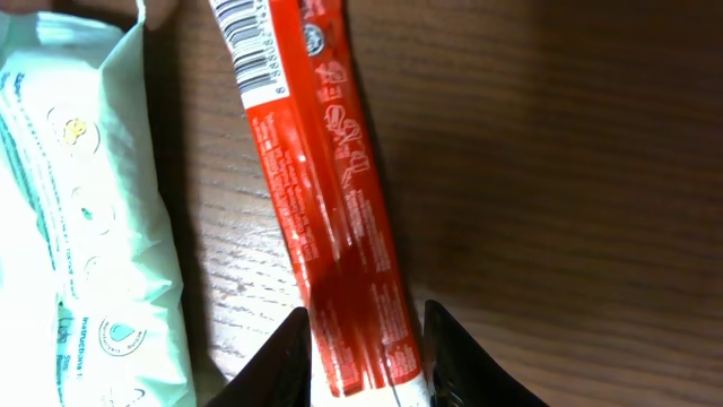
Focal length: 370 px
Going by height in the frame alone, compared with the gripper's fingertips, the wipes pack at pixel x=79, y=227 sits higher.
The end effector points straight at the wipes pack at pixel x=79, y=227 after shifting 7.0 cm left and 2.7 cm up.
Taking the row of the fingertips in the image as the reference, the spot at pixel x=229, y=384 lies below it.
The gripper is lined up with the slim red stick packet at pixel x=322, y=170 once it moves 0.9 cm left and 3.9 cm up.
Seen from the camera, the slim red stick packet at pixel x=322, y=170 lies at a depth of 9.6 cm.
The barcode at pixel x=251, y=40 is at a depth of 9.3 cm.
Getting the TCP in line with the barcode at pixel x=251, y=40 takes 2.7 cm left and 7.0 cm up.
